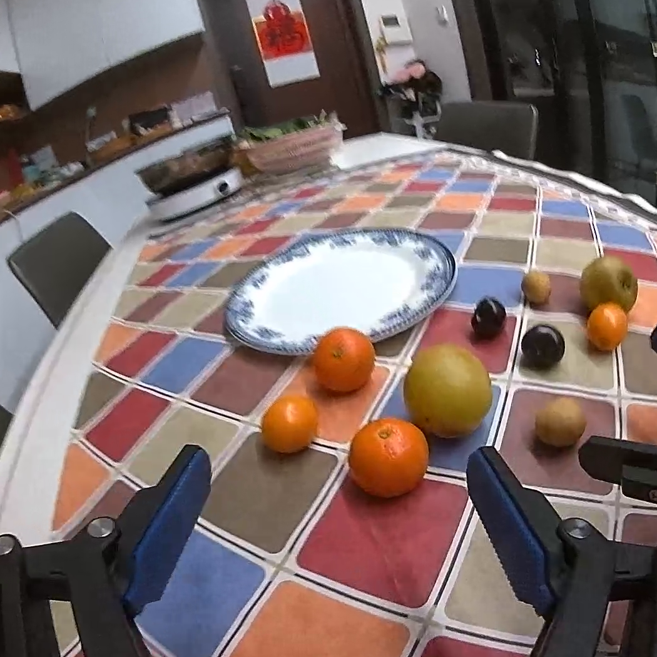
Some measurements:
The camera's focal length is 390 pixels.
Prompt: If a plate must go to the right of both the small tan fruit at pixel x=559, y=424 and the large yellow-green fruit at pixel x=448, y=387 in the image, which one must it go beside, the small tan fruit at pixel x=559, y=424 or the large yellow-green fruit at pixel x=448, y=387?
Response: the small tan fruit

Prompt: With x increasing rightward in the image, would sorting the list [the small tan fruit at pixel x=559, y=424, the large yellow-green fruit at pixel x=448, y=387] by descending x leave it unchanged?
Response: yes

